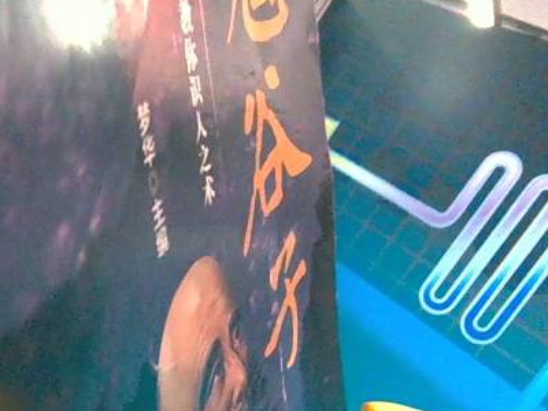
### Estimate the camera's range to the spot at pixel (325, 308).
16.5 cm

### Which is nearer to the camera, would you say: the spot at pixel (274, 185) or the spot at pixel (341, 203)?
The spot at pixel (274, 185)

### checking depth order, the spot at pixel (407, 343) or the spot at pixel (392, 23) nearer the camera?
The spot at pixel (407, 343)

### Answer this for the image: the spot at pixel (255, 106) closer to the camera than the spot at pixel (385, 392)? (Y/N)
Y

### distance the spot at pixel (255, 106) and the spot at pixel (407, 343)
57.3 cm

